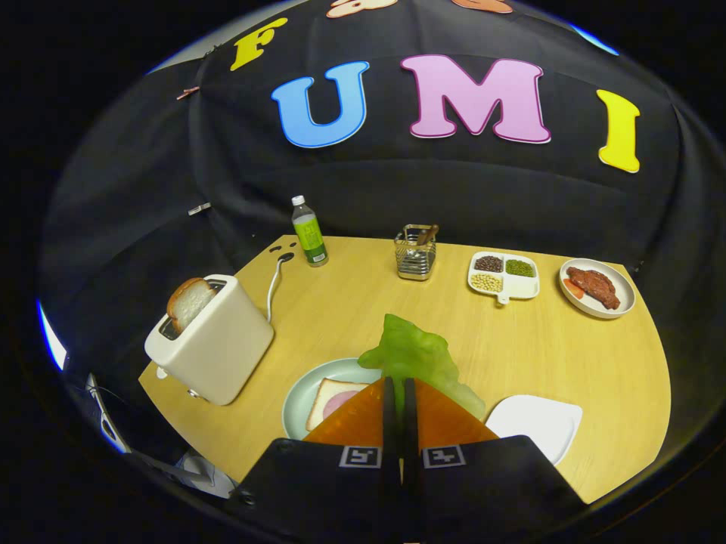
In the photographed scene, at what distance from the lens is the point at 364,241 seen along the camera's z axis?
793mm

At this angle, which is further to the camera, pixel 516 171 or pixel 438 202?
pixel 438 202

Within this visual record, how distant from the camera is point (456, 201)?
616 millimetres

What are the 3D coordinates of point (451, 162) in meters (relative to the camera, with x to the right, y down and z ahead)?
(0.215, -0.329, 0.550)

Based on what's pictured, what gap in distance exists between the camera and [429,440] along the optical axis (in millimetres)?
70

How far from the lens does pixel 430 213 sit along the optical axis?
2.203ft

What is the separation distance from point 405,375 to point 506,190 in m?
0.611

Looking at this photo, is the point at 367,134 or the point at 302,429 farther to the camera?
the point at 367,134

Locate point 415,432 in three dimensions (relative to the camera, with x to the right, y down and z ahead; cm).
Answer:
(1.8, 7.4, 7.8)

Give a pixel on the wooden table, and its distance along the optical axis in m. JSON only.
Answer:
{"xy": [336, 310], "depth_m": 0.527}

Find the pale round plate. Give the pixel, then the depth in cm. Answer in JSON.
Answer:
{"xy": [305, 389], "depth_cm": 33.9}

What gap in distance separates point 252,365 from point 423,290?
1.297 feet

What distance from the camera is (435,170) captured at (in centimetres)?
58.3

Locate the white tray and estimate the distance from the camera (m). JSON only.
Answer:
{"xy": [539, 424], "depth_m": 0.207}

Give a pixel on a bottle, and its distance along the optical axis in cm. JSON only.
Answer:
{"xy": [310, 233], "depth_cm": 63.4}

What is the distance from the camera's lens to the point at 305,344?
460mm

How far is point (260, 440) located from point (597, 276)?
0.765m

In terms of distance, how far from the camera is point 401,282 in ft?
1.863

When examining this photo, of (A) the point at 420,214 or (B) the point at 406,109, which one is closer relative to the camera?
(B) the point at 406,109

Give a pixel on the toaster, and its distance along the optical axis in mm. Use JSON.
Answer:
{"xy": [210, 347], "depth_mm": 312}

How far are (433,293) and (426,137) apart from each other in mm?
450

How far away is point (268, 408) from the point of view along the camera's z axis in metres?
0.341

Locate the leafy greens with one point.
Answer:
(417, 355)
